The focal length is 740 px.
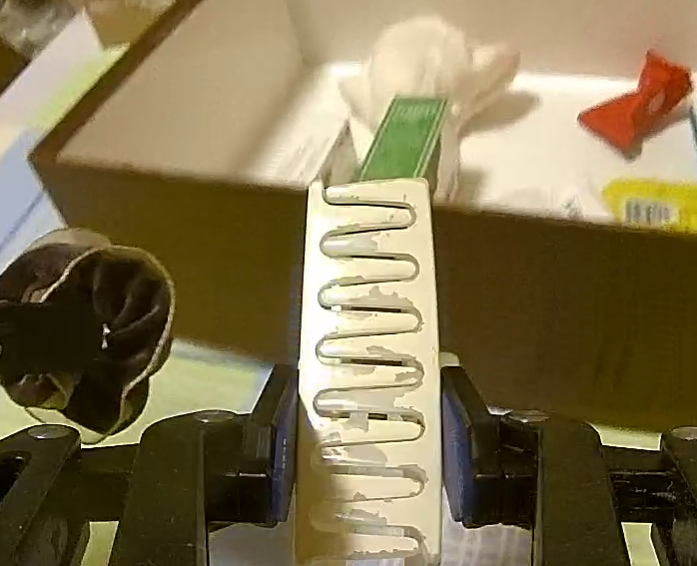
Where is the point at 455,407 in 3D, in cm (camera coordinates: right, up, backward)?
(1.7, -2.1, -12.1)

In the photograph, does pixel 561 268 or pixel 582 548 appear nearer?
pixel 582 548

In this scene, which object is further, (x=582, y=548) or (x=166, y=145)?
(x=166, y=145)

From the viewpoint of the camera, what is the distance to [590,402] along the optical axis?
28.7 cm

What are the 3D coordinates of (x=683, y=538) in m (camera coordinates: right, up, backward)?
(0.038, -0.030, -0.076)

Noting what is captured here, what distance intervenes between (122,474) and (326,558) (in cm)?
4.6

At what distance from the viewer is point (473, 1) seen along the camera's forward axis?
0.436 metres

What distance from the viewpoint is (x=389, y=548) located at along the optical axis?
0.121 meters

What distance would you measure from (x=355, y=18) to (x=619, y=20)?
0.574 feet

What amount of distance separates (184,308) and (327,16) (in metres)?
0.245

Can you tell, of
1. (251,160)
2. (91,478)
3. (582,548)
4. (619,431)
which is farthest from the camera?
(251,160)

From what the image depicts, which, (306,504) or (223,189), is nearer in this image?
(306,504)

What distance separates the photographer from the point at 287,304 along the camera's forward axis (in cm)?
31.0

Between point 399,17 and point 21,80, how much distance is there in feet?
1.197

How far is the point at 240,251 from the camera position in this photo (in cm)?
29.3

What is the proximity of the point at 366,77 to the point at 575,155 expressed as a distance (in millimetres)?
136

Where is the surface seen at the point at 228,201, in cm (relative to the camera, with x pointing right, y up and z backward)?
(-4.4, 3.0, -27.2)

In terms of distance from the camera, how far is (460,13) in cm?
44.6

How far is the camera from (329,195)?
148 millimetres

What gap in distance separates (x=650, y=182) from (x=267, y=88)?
0.839 ft

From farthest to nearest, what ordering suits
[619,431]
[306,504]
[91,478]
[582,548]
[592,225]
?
[619,431], [592,225], [306,504], [91,478], [582,548]

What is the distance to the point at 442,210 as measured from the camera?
0.233 m

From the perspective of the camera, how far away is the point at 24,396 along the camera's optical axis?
0.189 meters
